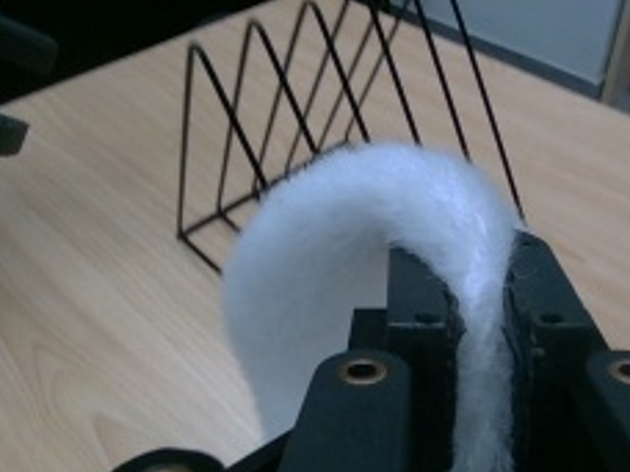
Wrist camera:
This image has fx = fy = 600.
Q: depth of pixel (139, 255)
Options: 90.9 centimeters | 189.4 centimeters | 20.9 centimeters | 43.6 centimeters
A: 43.6 centimeters
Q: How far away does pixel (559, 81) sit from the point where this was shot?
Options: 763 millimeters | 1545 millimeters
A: 1545 millimeters
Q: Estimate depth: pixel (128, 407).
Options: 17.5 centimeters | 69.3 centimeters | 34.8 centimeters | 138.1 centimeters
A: 34.8 centimeters
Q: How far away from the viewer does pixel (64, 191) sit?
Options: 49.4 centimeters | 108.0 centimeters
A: 49.4 centimeters
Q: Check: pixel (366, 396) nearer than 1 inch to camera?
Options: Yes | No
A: No
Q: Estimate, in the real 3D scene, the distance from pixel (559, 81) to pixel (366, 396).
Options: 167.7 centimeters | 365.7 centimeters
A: 167.7 centimeters
